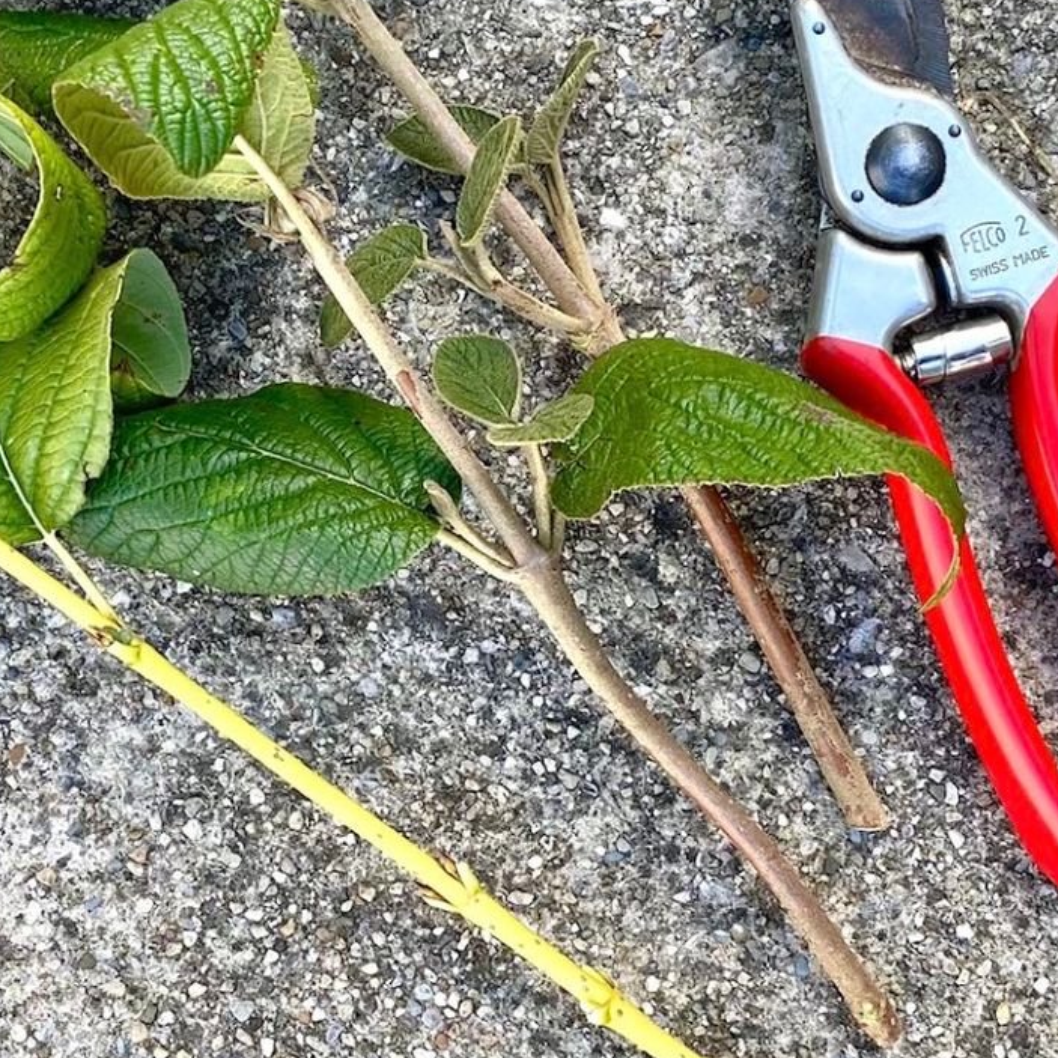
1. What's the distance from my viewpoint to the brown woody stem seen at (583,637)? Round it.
52 cm.
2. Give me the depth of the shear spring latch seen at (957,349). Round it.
51 cm.
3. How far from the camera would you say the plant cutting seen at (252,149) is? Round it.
48 cm.
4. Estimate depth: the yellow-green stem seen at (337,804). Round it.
52 cm.
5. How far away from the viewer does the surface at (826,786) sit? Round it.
55 cm.
